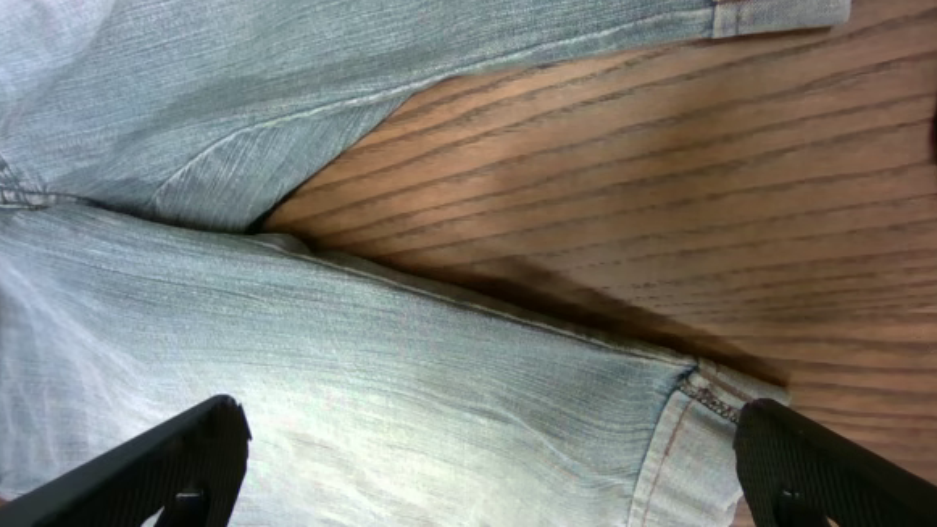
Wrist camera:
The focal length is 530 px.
How far above or below the gripper's pointing line is the denim at x=192, y=66 in the wrist camera image?
a) up by 5 centimeters
b) down by 5 centimeters
=> a) up by 5 centimeters
So is the denim at x=192, y=66 left of the fingers, or right of them?
a) right
b) left
=> b) left
How far in front of the tool tip does the denim at x=192, y=66 sit along the gripper's pointing direction, ignoring sideways offset?
a) 22 centimeters
b) 15 centimeters
c) 10 centimeters
=> b) 15 centimeters
